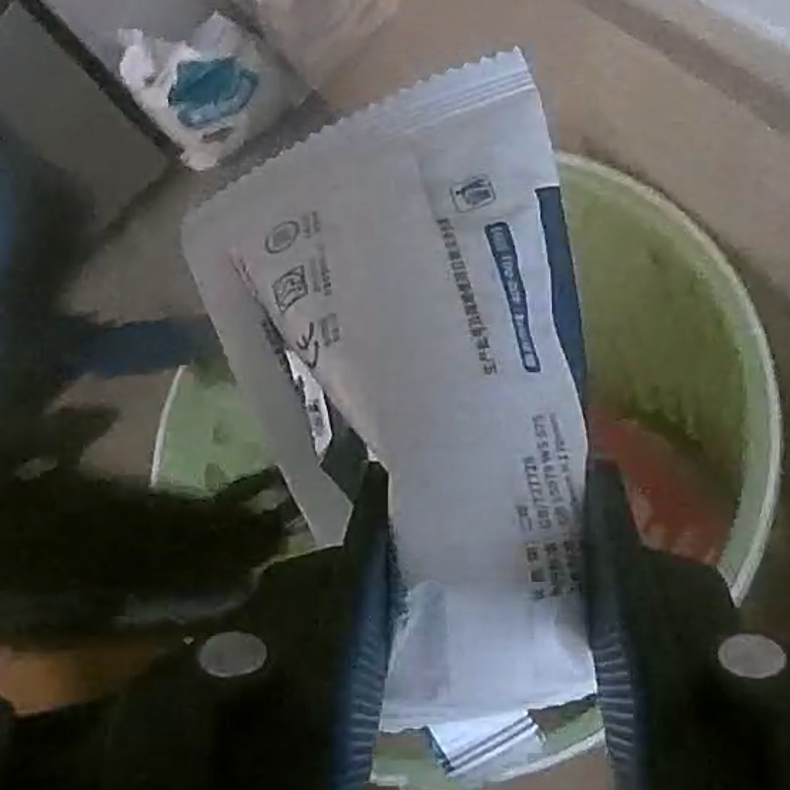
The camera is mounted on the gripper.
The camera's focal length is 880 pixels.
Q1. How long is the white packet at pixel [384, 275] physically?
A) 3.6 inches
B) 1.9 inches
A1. A) 3.6 inches

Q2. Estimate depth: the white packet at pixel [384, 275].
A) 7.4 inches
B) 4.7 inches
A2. B) 4.7 inches

